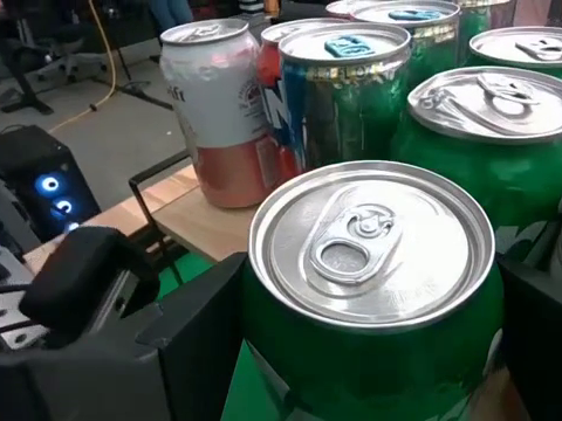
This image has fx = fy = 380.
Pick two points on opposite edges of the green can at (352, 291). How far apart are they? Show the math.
True size ≈ 5.7 cm
Opposite edges: (244, 291), (501, 291)
Size in the image = 501 - 244 = 257 px
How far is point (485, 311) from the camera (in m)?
0.078
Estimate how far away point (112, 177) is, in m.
2.235
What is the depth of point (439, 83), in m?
0.128
